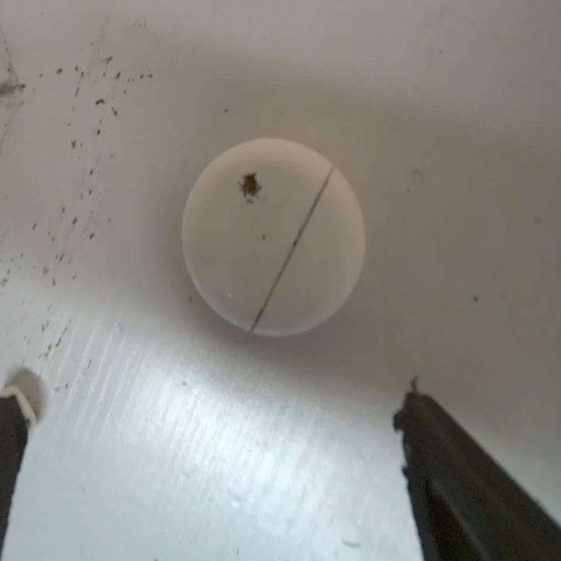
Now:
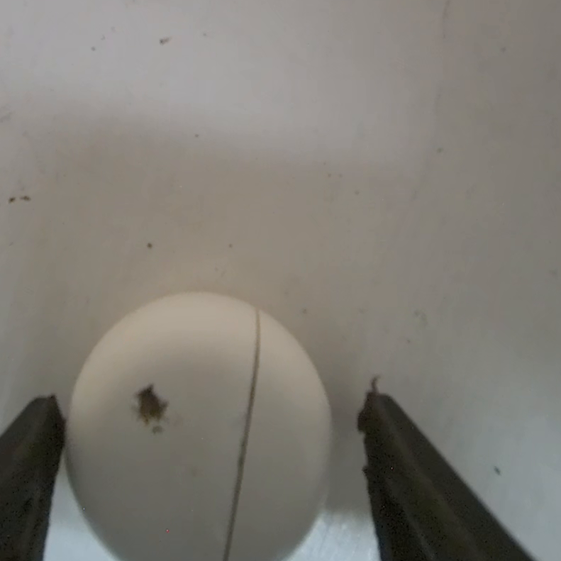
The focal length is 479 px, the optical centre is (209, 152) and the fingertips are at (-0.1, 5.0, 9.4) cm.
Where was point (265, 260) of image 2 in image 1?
[304, 129]
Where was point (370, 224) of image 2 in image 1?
[380, 109]
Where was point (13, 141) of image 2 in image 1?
[146, 39]
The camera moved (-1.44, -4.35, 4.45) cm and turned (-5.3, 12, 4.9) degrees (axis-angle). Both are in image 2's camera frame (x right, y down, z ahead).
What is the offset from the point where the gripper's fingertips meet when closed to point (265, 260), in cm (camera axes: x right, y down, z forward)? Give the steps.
Match in image 1: (304, 129)
Lens distortion: small
Without the rotation = (304, 129) rotated by (5.3, -12, -4.9) degrees = (199, 81)
Parallax in y = 81 − 260 = -179 px
Pixels from centre = 81 − 152 = -71 px
Depth = (focal length × move down − pixels from centre × move ahead) ÷ parallax = (479 × (-4.35) − (-71) × 4.45) ÷ (-179) = (-2083.65 − (-315.95)) ÷ (-179) = -1767.7 ÷ (-179) = 9.9 cm
Right of the camera = (x − centre x) × depth ÷ focal length = (265 − 209) × 9.9 ÷ 479 = 1.2 cm
Down from the camera = (y − centre y) × depth ÷ focal length = (260 − 152) × 9.9 ÷ 479 = 2.2 cm
From the fingertips = (right, down, depth) − fingertips = (1.2, 2.2, 9.9) − (-0.1, 5.0, 9.4) = (1.3, -2.8, 0.5) cm
Between the fingers? no
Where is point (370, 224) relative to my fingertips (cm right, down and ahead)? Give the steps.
Match in image 1: (380, 109)
Lens distortion: small
Without the rotation = (380, 109) rotated by (5.3, -12, -4.9) degrees = (269, 57)
Parallax in y = 57 − 224 = -167 px
Pixels from centre = 57 − 152 = -95 px
Depth = (focal length × move down − pixels from centre × move ahead) ÷ parallax = (479 × (-4.35) − (-95) × 4.45) ÷ (-167) = (-2083.65 − (-422.75)) ÷ (-167) = -1660.9 ÷ (-167) = 9.9 cm
Right of the camera = (x − centre x) × depth ÷ focal length = (370 − 209) × 9.9 ÷ 479 = 3.3 cm
Down from the camera = (y − centre y) × depth ÷ focal length = (224 − 152) × 9.9 ÷ 479 = 1.5 cm
From the fingertips = (right, down, depth) − fingertips = (3.3, 1.5, 9.9) − (-0.1, 5.0, 9.4) = (3.4, -3.5, 0.5) cm
Between the fingers? no
